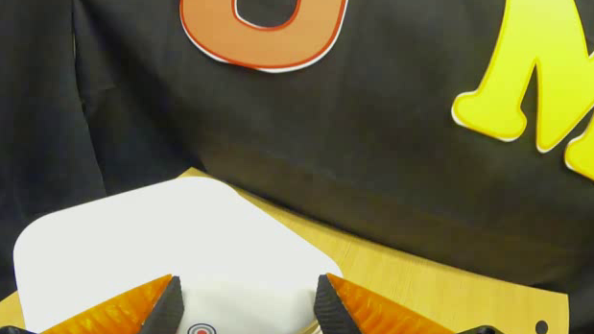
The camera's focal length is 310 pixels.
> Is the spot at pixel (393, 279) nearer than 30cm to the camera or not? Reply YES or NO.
NO
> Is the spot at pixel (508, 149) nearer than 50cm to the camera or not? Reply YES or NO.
YES
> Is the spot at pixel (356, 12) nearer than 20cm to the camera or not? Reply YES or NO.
NO
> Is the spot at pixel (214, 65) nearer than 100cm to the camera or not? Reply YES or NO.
YES
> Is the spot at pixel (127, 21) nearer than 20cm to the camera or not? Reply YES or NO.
NO
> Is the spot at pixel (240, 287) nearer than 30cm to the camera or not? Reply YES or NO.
YES
